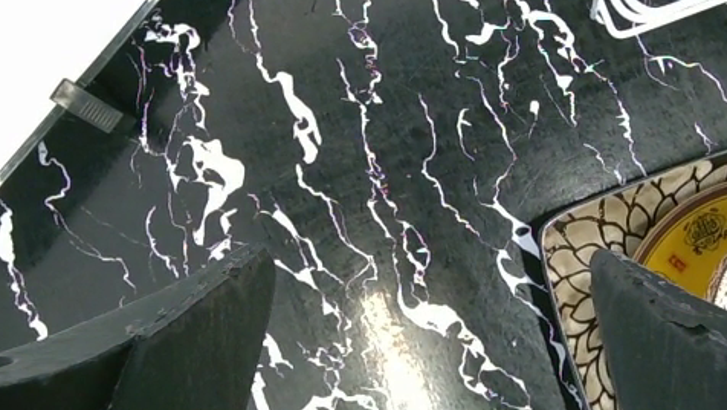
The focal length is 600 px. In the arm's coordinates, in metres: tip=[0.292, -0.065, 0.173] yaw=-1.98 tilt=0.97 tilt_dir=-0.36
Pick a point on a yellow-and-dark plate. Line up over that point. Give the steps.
Yellow-and-dark plate: pixel (689, 244)
Going straight down, the gripper lands at: (455, 252)
Gap right in the image ≈ 0.114 m
Gap up in the image ≈ 0.007 m
Image right, in the arm's axes = (cos(yaw), sin(yaw)) = (cos(-1.98), sin(-1.98)) = (-0.398, -0.917)
Image up, in the arm's axes = (-sin(yaw), cos(yaw)) = (0.917, -0.398)
Move = gap right · image right + gap up · image up = 0.114 · (-0.398, -0.917) + 0.007 · (0.917, -0.398) = (-0.039, -0.107) m
Target = tip + move = (0.292, -0.065) + (-0.039, -0.107) = (0.253, -0.172) m
Distance to move = √((-0.039)² + (-0.107)²) = 0.114 m
Lined up before moving (within 0.02 m)? 0.114 ≥ 0.02, so no
